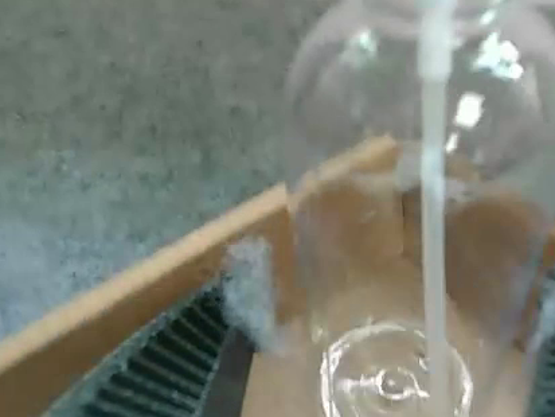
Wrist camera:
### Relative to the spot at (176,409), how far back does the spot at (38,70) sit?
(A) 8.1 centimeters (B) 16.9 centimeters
(B)

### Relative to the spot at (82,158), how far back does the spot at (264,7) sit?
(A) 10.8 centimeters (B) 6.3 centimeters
(B)

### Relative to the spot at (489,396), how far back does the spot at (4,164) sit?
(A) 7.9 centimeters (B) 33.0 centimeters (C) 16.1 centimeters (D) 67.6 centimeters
(A)

